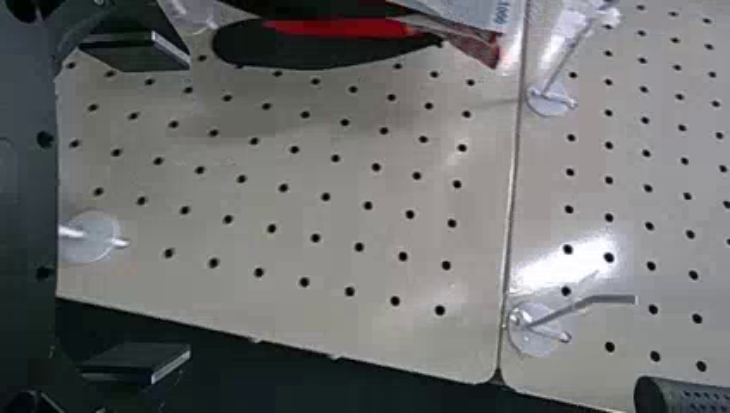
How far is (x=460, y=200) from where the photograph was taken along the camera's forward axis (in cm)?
25.7

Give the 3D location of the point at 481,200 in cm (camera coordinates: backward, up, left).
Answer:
(-25.9, 0.3, -7.6)

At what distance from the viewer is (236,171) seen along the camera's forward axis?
0.825 feet

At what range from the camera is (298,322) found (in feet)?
0.728

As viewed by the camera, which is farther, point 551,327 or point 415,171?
point 415,171

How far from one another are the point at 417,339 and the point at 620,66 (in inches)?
11.26

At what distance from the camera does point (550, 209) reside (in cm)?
26.3

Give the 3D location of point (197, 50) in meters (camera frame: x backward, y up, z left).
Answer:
(-0.283, 0.117, 0.132)

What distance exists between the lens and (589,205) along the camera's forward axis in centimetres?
26.6

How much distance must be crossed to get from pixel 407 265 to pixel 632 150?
0.662ft

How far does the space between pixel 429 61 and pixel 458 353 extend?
0.717ft

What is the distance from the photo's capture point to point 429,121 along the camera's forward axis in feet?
0.917

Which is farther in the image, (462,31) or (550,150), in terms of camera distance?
(550,150)

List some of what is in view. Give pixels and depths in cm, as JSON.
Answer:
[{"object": "gloves", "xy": [327, 40], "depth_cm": 29.3}]

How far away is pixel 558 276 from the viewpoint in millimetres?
245

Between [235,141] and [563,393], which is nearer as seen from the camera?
[563,393]

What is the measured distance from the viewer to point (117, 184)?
242 mm

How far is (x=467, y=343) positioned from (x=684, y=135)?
0.810ft
